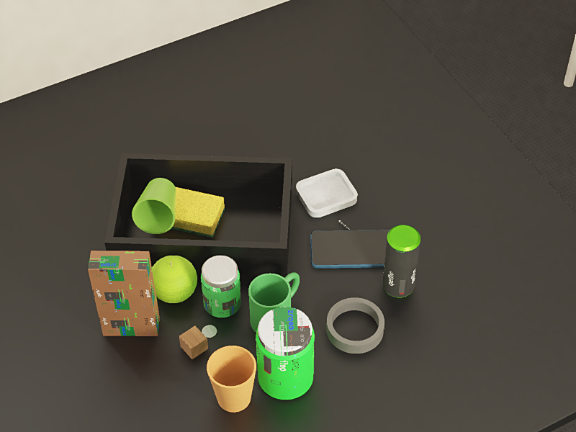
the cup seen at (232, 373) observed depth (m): 1.8
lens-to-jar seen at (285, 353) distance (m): 1.7
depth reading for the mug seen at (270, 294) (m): 1.9
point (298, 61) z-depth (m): 2.3
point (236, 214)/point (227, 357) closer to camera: point (227, 357)
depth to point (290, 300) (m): 1.8
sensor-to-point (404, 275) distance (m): 1.9
